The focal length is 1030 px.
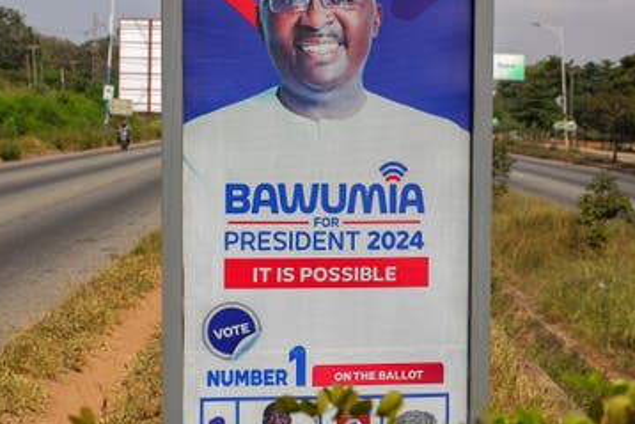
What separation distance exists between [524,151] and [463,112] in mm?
77542

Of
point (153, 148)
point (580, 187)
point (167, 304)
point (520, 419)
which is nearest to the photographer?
point (520, 419)

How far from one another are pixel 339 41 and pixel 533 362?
5.06 metres

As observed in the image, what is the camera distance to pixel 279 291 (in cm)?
386

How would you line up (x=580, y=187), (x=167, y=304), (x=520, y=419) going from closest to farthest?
(x=520, y=419) < (x=167, y=304) < (x=580, y=187)

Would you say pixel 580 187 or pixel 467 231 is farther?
pixel 580 187

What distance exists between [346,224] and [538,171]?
47299 millimetres

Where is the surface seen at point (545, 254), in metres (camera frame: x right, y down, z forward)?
(3.12, 0.58, 14.27)

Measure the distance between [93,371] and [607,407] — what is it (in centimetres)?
626

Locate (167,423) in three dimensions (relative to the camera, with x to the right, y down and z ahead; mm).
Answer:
(-546, 768, 3759)

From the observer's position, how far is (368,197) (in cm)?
388

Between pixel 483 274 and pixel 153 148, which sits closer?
pixel 483 274

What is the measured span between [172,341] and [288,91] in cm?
101

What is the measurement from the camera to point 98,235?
17009mm

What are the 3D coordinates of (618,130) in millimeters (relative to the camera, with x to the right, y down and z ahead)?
(16305, -4431, 56483)

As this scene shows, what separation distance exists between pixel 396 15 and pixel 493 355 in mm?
3874

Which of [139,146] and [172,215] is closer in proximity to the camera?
[172,215]

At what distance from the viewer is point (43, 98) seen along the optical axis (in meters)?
68.2

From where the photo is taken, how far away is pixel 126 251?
14856 mm

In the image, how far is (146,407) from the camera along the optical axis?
6.12 meters

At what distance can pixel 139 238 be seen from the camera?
1642 cm

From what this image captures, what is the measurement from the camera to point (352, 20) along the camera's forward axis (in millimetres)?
3851

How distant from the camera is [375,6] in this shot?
3.84 m
